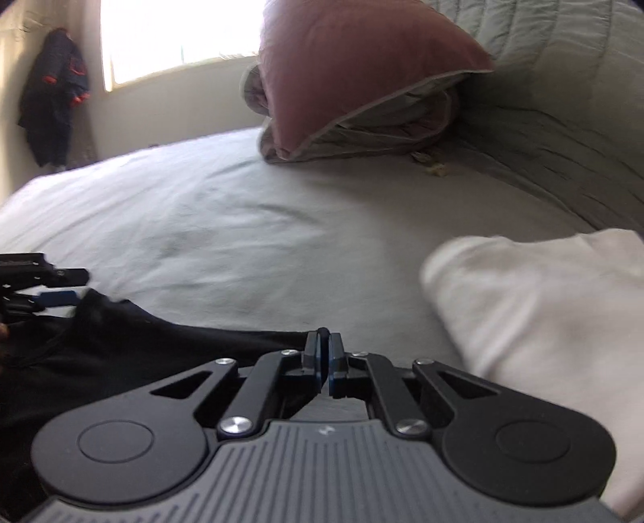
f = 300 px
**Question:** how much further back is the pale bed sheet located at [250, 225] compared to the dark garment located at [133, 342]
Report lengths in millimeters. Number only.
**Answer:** 201

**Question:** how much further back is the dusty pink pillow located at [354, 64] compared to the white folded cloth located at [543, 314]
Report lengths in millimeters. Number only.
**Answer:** 279

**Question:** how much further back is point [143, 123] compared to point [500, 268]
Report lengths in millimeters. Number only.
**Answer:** 1697

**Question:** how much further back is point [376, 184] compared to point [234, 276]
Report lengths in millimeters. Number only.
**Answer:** 182

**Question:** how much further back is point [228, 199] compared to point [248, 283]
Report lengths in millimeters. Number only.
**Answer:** 190

